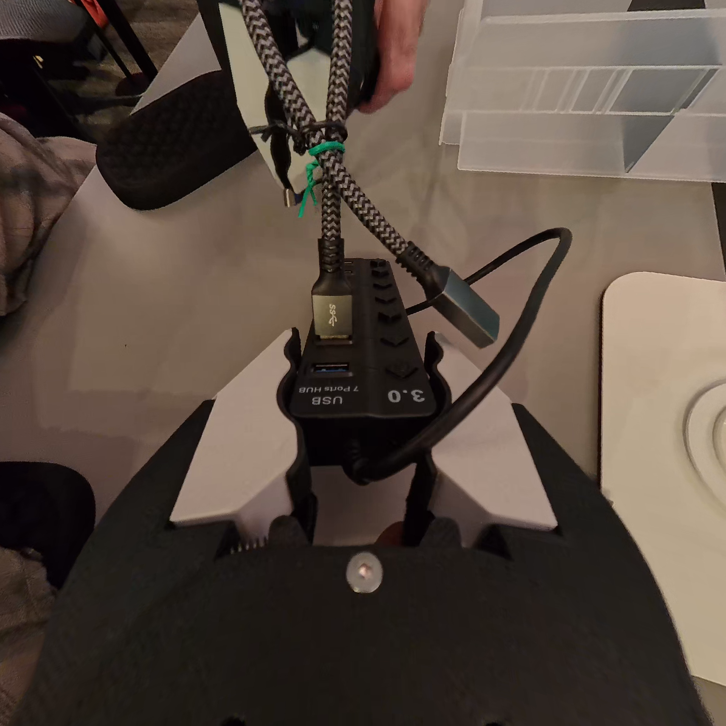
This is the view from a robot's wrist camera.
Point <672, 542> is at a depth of 0.162 meters.
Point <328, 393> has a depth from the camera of 0.095 meters.
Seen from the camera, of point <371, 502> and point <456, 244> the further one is point <456, 244>.
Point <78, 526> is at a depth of 0.194 meters.
